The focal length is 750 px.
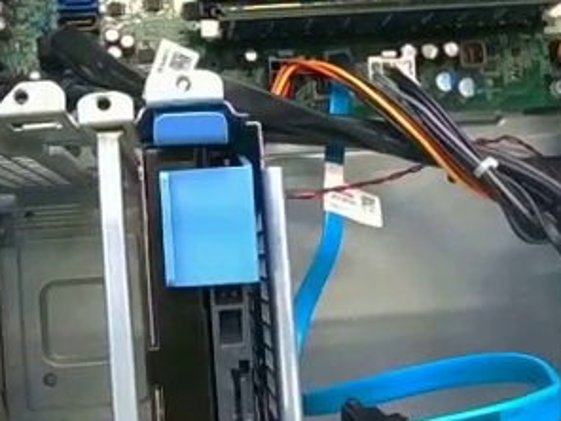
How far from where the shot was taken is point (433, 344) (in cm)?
33.4

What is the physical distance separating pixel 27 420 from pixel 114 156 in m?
0.184

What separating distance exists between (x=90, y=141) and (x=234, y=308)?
5.4 centimetres

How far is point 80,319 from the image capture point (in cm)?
31.3

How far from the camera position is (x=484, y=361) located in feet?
0.663

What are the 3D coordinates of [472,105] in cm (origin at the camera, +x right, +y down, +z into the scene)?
(8.1, -4.5, 32.6)

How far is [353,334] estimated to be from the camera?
33.0cm

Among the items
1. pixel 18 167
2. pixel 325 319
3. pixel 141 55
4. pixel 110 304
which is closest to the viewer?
pixel 110 304

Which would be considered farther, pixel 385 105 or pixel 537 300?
pixel 537 300

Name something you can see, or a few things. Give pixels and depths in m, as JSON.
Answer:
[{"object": "disk", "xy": [209, 228], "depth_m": 0.167}]

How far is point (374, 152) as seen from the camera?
0.914ft

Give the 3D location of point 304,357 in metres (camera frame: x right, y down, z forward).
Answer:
(0.010, 0.063, 0.326)

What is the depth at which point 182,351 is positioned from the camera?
0.559 feet

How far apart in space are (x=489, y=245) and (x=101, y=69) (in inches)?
7.44

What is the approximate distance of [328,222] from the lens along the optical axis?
0.262m

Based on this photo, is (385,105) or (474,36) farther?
(474,36)

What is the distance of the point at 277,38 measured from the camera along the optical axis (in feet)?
1.013

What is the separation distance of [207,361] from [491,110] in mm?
206
